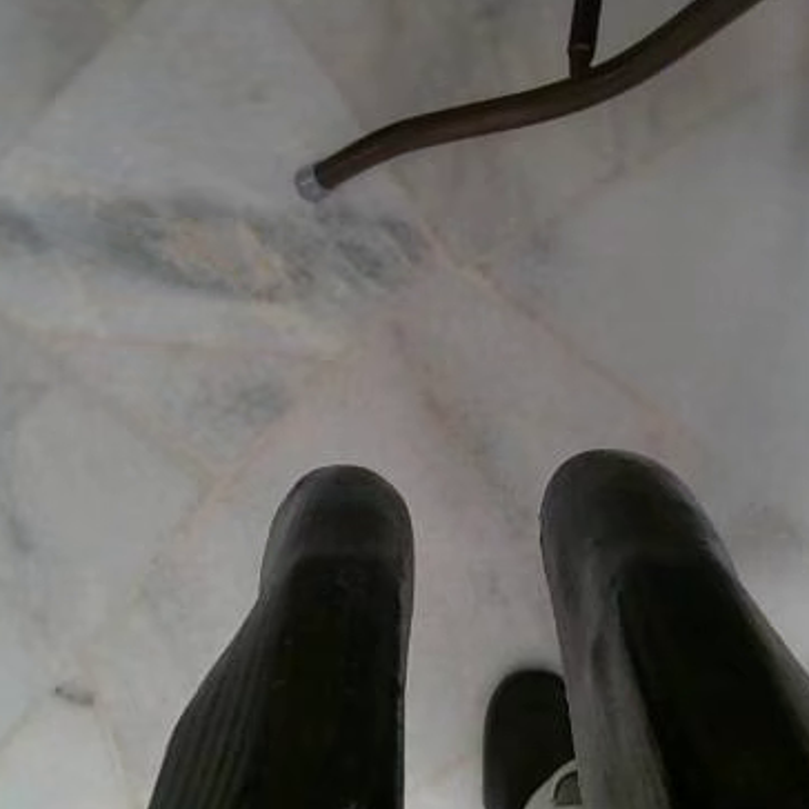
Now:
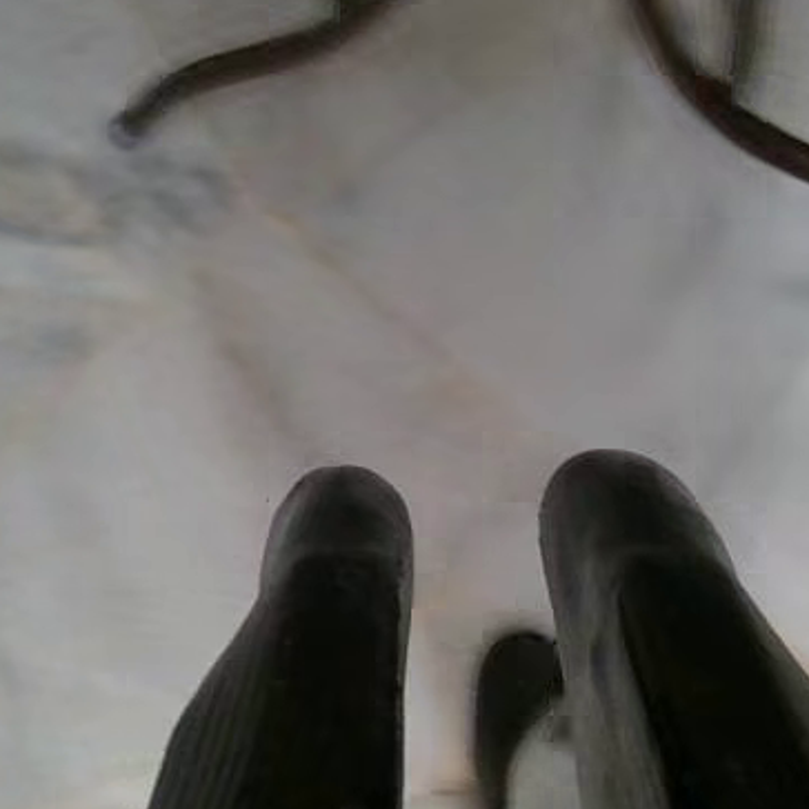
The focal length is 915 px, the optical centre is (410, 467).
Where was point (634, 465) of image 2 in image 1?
on the gripper
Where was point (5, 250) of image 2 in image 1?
[192, 305]
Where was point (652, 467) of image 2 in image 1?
on the gripper
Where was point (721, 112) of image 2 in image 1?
out of view
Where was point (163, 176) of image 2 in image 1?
[352, 229]
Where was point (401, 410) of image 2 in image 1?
hidden
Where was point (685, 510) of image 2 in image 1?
on the gripper
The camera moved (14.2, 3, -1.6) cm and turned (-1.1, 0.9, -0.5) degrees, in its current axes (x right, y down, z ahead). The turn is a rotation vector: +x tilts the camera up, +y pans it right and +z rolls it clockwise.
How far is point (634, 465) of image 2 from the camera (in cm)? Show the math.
In image 1: it moves with the camera, so can't triangulate
Depth by eye ≈ 9.7 cm
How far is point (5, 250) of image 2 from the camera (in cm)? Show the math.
In image 1: (192, 305)
Lens distortion: small
With the camera's turn undone = (192, 305) rotated by (1.1, -0.9, 0.5) degrees = (177, 284)
Disparity in x = 177 - 5 = 172 px
Pixels from centre = 177 - 410 = -233 px
Depth = (focal length * move right - pixels from centre * move ahead) / disparity = (915 * 14.2 - (-233) * (-1.6)) / 172 = (12993 - 372.8) / 172 = 12620.2 / 172 = 73.4 cm
